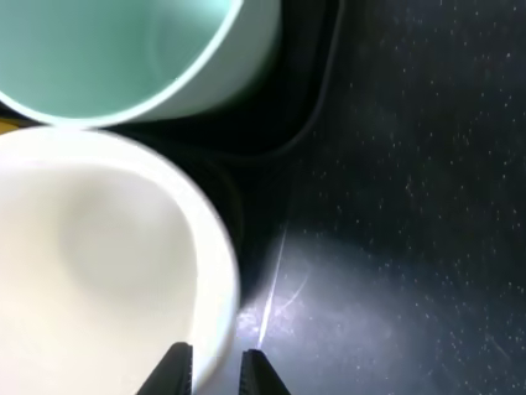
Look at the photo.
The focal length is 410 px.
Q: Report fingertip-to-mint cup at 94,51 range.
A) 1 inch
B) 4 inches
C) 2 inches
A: B) 4 inches
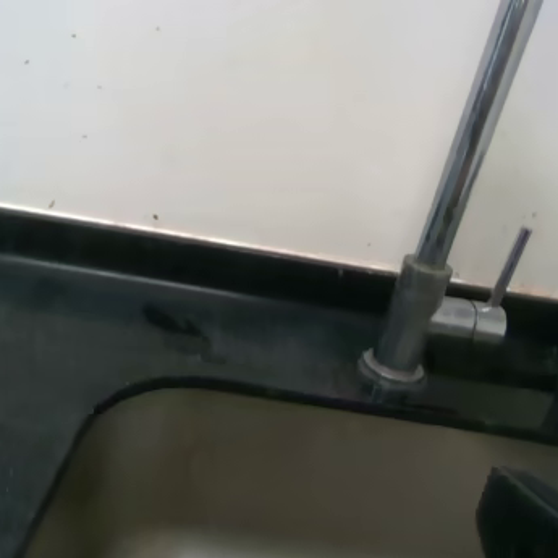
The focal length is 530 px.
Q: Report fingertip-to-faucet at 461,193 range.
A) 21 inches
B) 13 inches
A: B) 13 inches
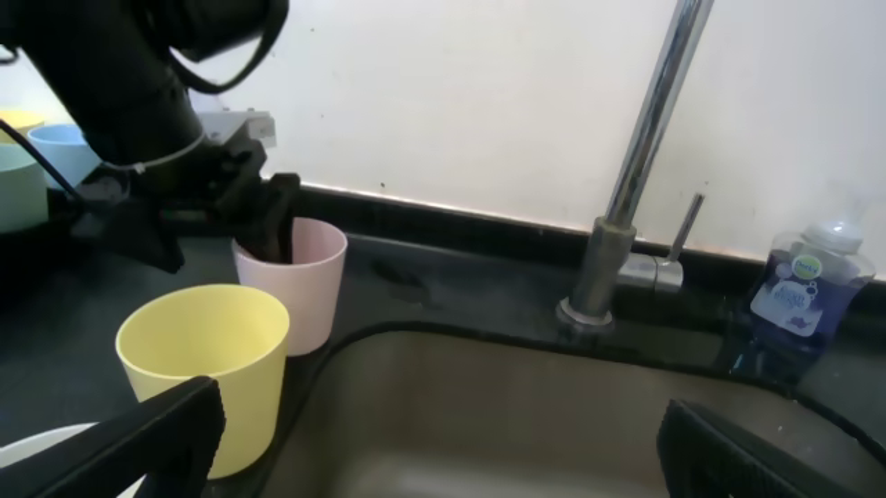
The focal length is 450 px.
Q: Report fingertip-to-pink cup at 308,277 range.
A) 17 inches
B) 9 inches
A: B) 9 inches
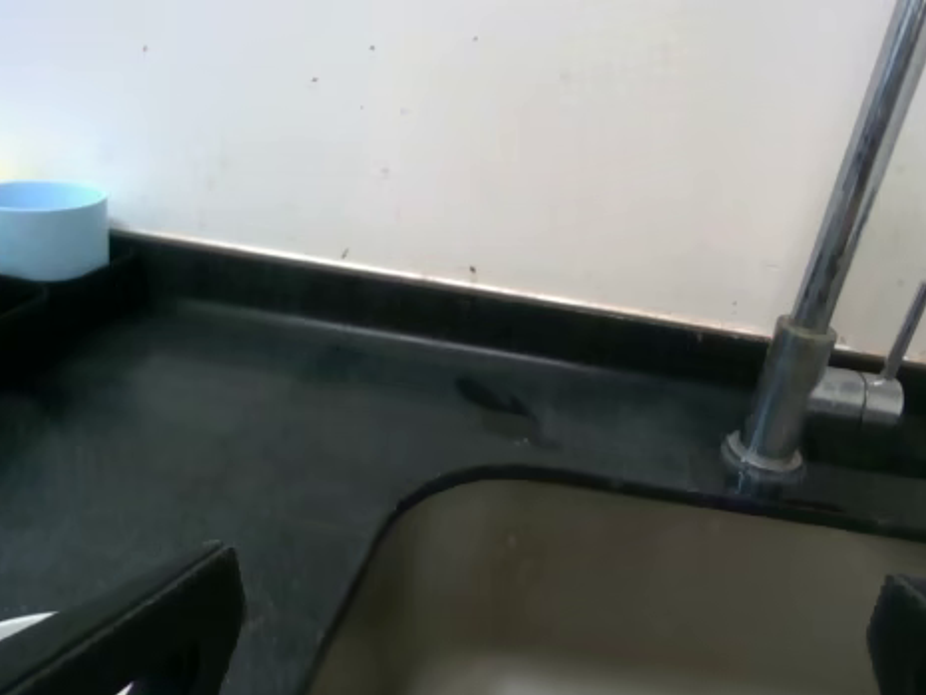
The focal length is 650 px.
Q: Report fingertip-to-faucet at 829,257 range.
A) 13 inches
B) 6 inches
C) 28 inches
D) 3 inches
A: A) 13 inches
